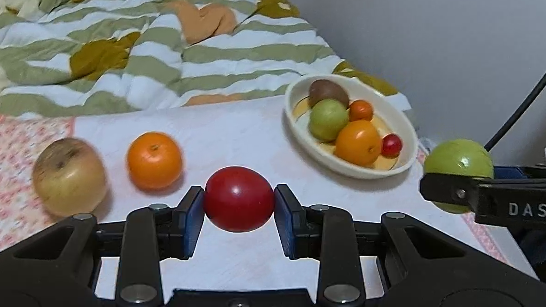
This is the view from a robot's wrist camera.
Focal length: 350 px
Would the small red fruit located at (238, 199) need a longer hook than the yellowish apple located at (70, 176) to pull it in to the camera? No
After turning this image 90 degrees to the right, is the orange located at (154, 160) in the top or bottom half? Top
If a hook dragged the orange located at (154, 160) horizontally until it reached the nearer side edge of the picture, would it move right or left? Left
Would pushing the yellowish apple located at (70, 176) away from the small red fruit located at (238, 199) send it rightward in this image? No
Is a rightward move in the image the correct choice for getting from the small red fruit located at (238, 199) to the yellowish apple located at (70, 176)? No
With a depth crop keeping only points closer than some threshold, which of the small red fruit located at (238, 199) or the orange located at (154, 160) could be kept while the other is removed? The small red fruit
